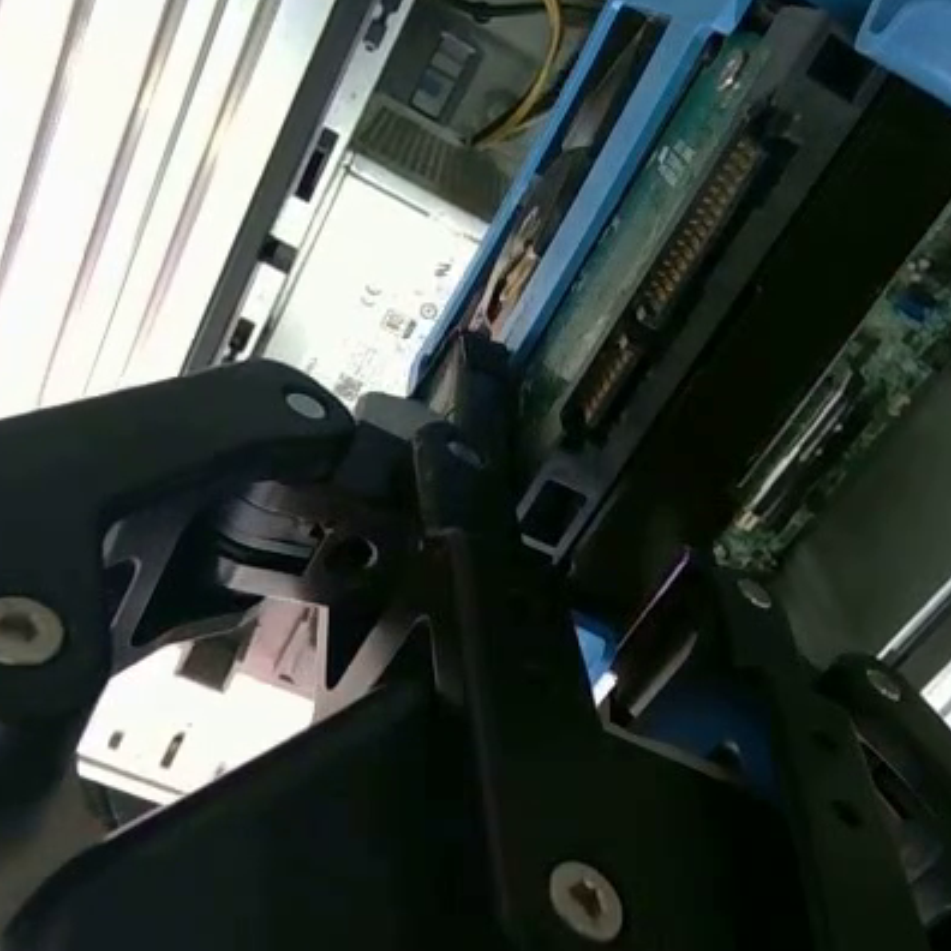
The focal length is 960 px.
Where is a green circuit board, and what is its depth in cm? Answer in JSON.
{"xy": [680, 190], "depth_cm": 12.8}
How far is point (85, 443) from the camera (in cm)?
8.8
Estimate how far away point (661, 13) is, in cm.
16.6
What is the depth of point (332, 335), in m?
0.37
